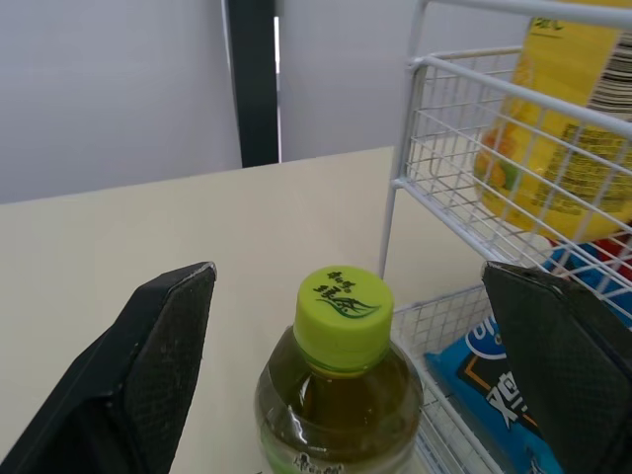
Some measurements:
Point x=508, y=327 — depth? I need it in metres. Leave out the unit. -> 0.089
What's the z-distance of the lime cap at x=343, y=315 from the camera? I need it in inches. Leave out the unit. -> 4.3
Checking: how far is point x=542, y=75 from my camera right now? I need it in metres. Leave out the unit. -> 0.136
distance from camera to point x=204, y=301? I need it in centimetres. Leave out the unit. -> 9.3
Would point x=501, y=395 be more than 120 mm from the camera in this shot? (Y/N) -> Y
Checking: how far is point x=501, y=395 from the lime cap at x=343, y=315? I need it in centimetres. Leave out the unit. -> 14.2
